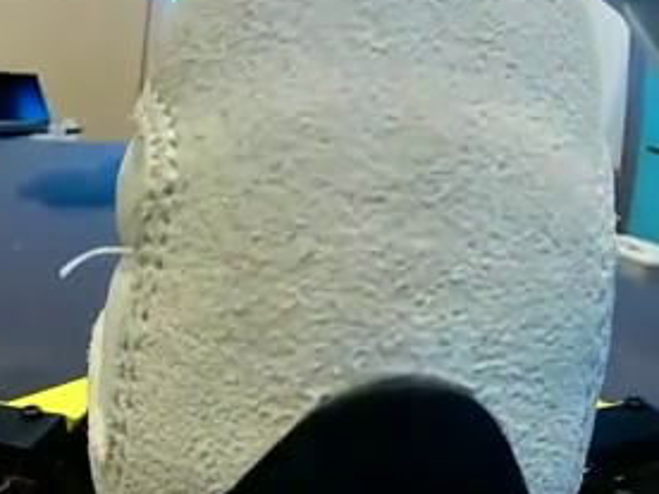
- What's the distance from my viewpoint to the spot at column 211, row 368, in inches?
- That's 2.1 in.
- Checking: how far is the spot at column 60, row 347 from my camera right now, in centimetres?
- Maybe 17.6 cm.
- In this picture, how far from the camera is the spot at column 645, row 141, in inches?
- 80.3 in.
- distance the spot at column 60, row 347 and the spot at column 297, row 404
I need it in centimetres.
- My estimate is 16.2 cm.
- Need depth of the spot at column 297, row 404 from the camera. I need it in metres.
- The depth is 0.051 m.
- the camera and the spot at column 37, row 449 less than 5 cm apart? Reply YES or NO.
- NO
